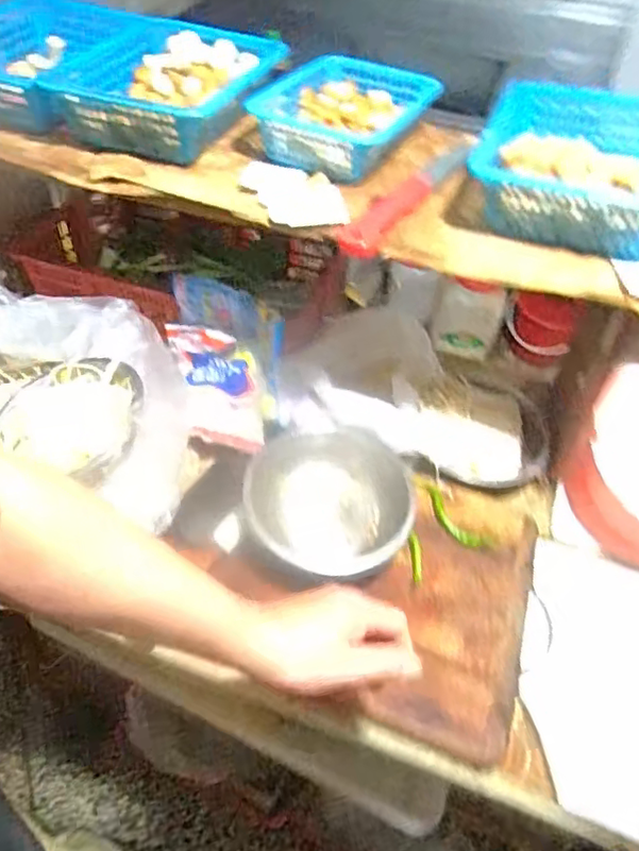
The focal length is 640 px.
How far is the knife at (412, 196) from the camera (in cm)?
66.7
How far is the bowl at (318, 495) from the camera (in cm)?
71.2
